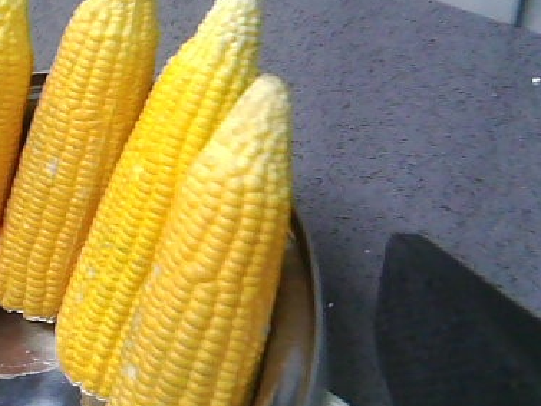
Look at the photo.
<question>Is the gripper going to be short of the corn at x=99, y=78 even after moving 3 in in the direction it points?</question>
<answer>yes</answer>
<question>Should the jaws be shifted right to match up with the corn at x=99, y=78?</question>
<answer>no</answer>
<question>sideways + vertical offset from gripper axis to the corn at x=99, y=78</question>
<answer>1.1 in left, 0.8 in down</answer>
